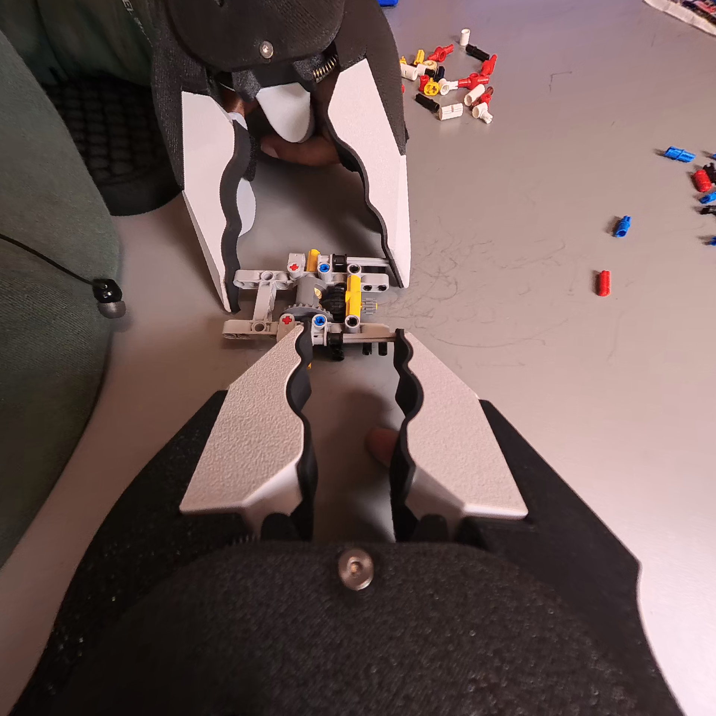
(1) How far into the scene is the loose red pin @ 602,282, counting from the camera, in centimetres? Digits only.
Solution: 16.7
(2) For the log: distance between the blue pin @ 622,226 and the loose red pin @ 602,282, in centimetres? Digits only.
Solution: 4.4
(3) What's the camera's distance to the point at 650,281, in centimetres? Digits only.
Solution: 16.9
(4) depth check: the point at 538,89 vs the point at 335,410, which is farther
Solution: point at 538,89
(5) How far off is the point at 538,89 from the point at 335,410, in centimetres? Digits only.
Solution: 29.6
